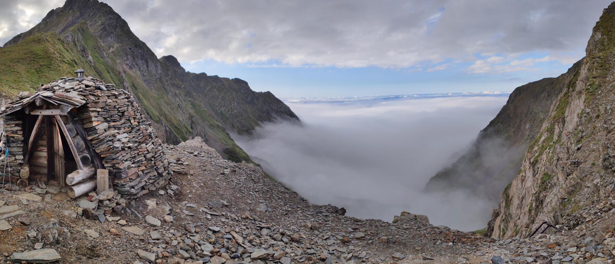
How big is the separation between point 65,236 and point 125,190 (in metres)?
4.18

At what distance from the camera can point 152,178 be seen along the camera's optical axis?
1638 cm

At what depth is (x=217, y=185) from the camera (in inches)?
846

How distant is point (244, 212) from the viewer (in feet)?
62.1

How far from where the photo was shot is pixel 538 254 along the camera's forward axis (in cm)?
1149

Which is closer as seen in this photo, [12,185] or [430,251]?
[12,185]

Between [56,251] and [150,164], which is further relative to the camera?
[150,164]

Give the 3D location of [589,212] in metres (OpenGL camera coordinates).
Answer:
(13.32, -3.81, -13.16)

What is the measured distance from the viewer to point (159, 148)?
57.9 ft

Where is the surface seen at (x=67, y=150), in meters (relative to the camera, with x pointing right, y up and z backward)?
(-11.69, -0.92, -13.58)

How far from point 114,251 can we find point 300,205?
15.2 m

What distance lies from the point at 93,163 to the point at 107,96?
3.60m

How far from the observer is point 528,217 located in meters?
20.9

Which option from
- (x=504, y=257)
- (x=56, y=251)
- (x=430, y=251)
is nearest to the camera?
(x=56, y=251)

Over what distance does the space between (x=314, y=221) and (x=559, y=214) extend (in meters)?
14.5

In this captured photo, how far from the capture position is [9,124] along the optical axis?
1288cm

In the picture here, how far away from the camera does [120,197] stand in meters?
14.1

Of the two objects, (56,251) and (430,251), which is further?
(430,251)

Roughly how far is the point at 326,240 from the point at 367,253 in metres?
2.77

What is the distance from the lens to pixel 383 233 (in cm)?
1916

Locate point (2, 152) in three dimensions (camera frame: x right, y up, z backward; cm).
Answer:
(-1419, -97, -1297)

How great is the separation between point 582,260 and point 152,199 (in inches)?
755

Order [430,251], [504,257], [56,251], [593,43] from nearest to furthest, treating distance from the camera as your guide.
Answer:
[56,251] < [504,257] < [430,251] < [593,43]
